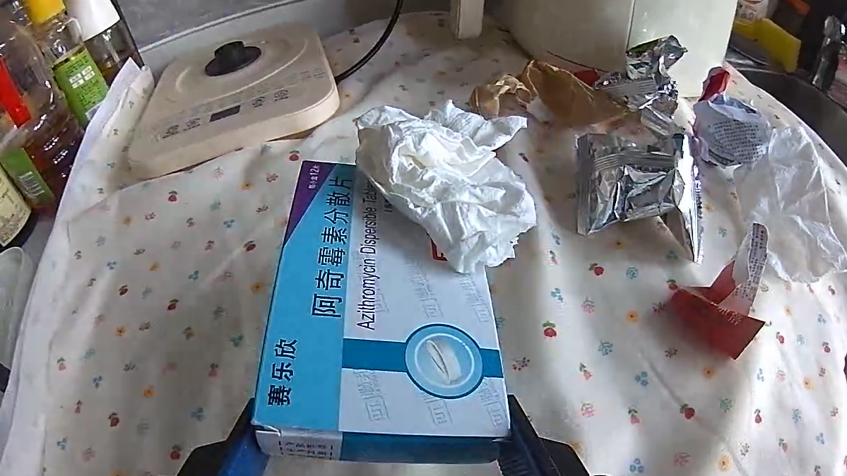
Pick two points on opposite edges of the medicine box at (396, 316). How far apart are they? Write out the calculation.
True size: about 6.2 cm
Edge pixels: (270, 305), (494, 326)
Size in pixels = sqrt((494 - 270)^2 + (326 - 305)^2) = 225 px
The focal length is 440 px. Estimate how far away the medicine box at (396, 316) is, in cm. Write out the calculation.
Distance from the camera = focal length * true size / size in pixels = 440 * 6.2 / 225 = 12.1 cm
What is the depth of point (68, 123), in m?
0.29
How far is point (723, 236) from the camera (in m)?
0.21
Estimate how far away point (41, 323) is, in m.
0.20
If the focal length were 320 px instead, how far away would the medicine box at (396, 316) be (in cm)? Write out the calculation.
Distance from the camera = focal length * true size / size in pixels = 320 * 6.2 / 225 = 8.8 cm
